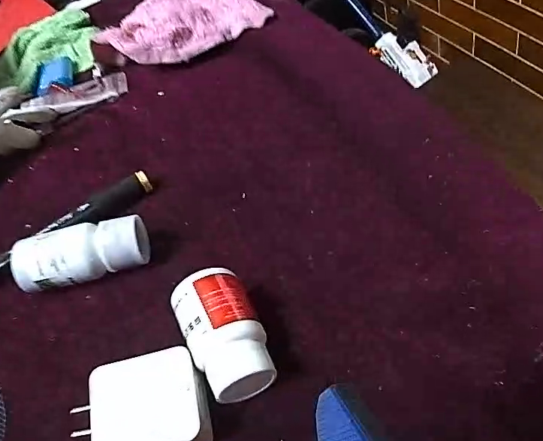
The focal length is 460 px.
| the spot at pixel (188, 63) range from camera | 39.3 centimeters |
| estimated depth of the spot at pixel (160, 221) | 27.6 centimeters |
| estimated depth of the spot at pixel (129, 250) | 23.9 centimeters |
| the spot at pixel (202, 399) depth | 18.3 centimeters |
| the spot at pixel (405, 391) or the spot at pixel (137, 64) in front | the spot at pixel (405, 391) |
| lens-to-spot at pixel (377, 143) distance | 28.1 centimeters |
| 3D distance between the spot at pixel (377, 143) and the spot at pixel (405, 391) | 15.1 centimeters |
